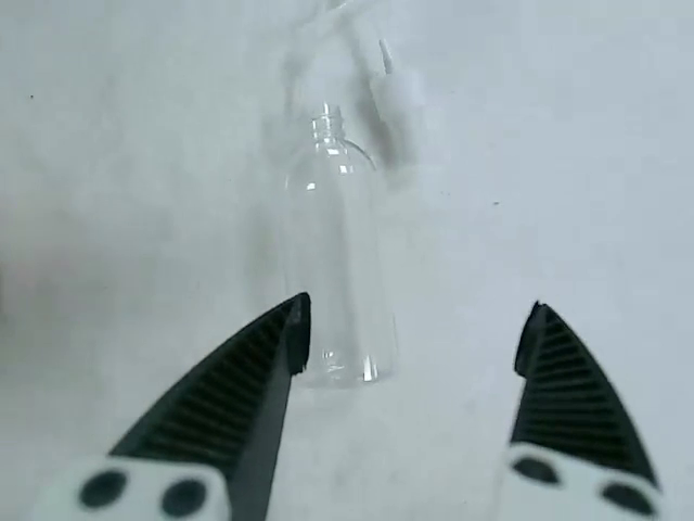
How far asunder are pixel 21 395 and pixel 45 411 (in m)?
0.01

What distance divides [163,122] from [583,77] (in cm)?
23.4

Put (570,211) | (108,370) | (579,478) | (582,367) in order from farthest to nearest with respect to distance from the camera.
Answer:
(570,211), (108,370), (582,367), (579,478)

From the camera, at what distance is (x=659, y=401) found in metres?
0.27

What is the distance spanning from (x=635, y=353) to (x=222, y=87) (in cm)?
25.5

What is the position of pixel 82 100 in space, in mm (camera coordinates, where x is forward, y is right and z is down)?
(209, -116, -68)

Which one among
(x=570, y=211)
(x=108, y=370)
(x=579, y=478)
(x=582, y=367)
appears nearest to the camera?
(x=579, y=478)

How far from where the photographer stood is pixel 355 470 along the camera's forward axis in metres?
0.22

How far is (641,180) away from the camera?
0.29 metres

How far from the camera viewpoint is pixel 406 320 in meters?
0.23

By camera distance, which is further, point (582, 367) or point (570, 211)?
point (570, 211)

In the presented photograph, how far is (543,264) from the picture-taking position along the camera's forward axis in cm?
26.1

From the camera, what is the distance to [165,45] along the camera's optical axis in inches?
8.76

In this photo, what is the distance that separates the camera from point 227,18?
0.764ft

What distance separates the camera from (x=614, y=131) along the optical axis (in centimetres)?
28.7

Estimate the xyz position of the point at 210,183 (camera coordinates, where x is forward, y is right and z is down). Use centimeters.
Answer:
(21.9, -6.5, -3.4)

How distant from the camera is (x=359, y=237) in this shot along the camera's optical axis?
237 mm

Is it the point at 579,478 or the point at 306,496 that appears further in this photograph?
the point at 306,496

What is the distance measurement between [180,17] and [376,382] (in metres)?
0.19

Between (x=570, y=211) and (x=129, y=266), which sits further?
(x=570, y=211)

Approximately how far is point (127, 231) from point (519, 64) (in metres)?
0.22

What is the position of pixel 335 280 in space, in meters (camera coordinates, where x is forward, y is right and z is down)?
(0.229, -0.010, 0.009)
